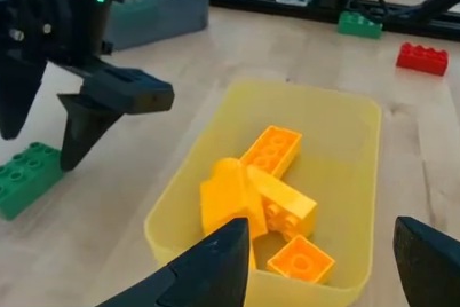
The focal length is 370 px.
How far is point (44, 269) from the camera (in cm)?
24.6
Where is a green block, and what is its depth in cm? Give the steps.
Position in the image: (4, 193)
Opposite edges: (7, 162), (33, 201)
Span in the image = √((33 - 7)² + (201 - 162)²) = 47 px
Real span ≈ 3.7 cm
Distance = focal length · real span / span in the image = 370 · 3.7 / 47 = 29.1 cm
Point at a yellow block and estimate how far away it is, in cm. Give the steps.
Position in the image: (274, 150)
Opposite edges: (257, 139), (291, 161)
Span in the image = √((291 - 257)² + (161 - 139)²) = 40 px
Real span ≈ 3.7 cm
Distance = focal length · real span / span in the image = 370 · 3.7 / 40 = 34.2 cm
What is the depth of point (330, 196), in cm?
31.2
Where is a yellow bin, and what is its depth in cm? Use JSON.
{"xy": [334, 116], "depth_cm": 32.1}
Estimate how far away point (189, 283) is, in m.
0.07
